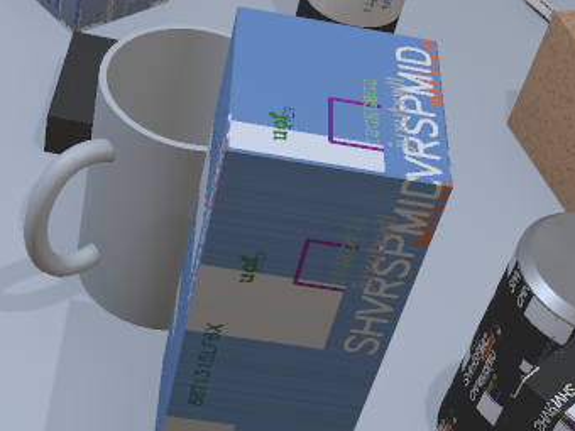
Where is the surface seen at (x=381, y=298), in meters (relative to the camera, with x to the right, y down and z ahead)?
(0.032, 0.028, 0.418)

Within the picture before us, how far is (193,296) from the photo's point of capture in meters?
0.419

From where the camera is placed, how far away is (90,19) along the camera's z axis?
2.339 ft

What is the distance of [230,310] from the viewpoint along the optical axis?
424 mm

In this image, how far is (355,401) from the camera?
1.504 feet

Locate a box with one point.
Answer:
[296, 261]

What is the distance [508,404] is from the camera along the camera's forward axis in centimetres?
36.0

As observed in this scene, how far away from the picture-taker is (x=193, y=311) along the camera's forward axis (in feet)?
1.393

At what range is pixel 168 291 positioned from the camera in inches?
21.87

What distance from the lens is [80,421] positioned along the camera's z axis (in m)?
0.531
